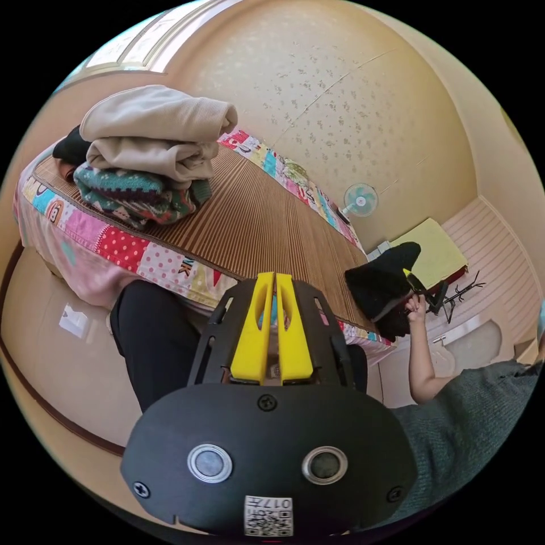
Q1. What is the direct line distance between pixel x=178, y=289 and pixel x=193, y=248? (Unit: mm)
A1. Roughly 107 mm in a straight line.

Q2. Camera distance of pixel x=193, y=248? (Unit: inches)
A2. About 14.3 in from the camera.

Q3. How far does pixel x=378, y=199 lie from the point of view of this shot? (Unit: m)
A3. I'd say 1.789 m.

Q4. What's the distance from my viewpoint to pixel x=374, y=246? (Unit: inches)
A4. It's 95.4 in away.

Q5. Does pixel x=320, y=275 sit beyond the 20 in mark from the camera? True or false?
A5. True

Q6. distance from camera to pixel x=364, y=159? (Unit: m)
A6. I'd say 1.420 m.

